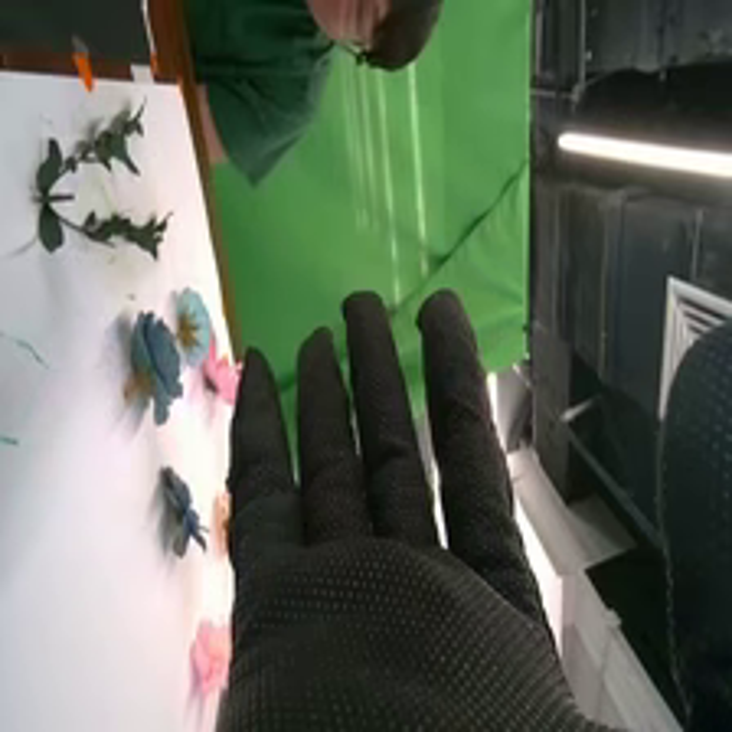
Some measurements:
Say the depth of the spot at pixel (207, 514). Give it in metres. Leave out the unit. 0.36
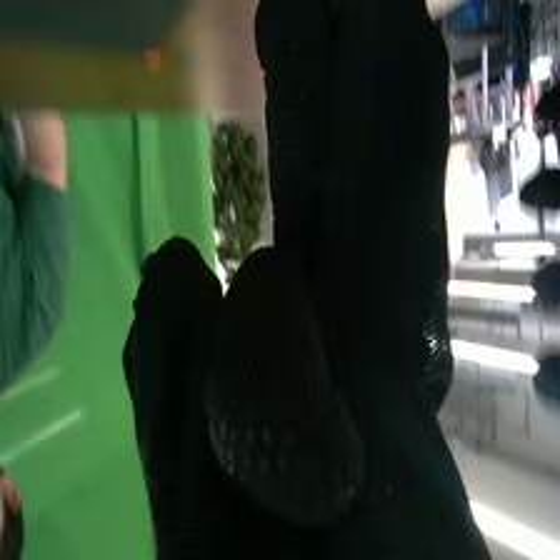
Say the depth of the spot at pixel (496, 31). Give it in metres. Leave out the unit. 1.70
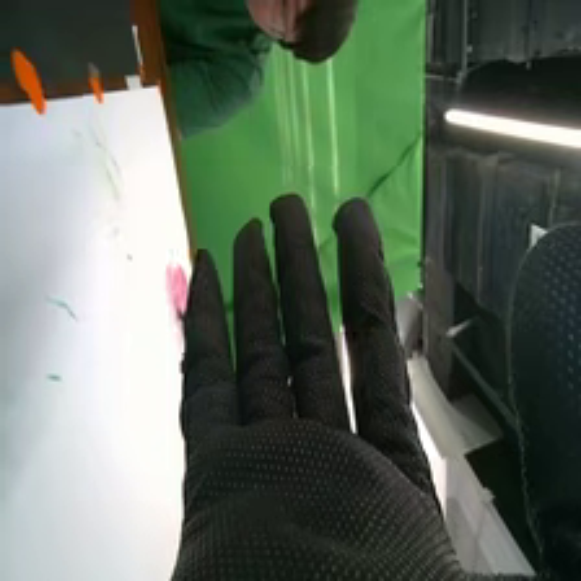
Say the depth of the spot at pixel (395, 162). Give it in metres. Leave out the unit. 1.72
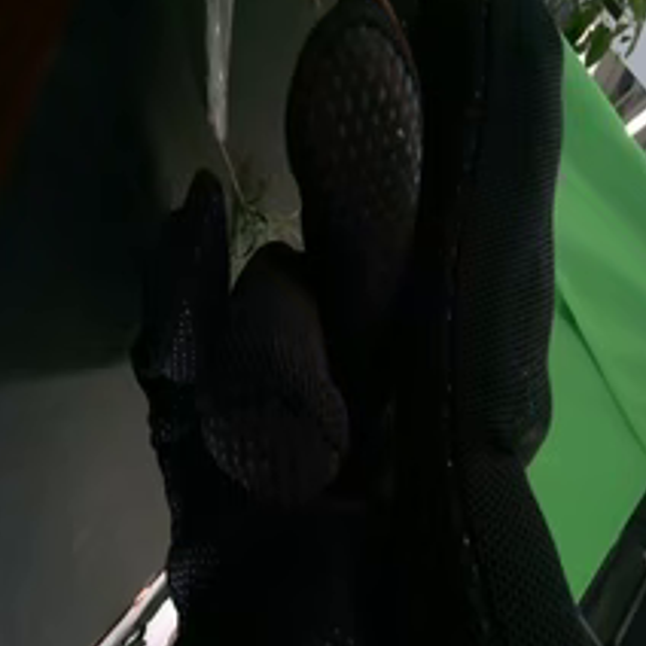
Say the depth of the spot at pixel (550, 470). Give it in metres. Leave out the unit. 1.26
